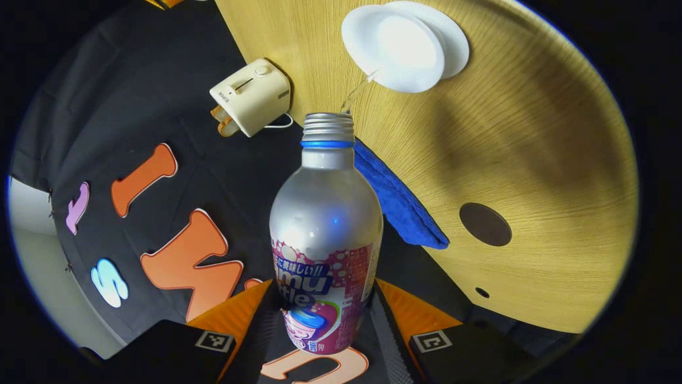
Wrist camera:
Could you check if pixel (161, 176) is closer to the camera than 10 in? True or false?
False
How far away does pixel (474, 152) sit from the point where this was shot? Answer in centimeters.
About 20.2 cm
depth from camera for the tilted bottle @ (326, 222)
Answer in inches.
About 3.4 in
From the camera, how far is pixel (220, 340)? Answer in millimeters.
About 54 mm
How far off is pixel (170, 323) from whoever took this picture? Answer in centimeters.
About 5.4 cm
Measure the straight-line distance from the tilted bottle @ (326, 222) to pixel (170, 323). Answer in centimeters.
About 9.5 cm
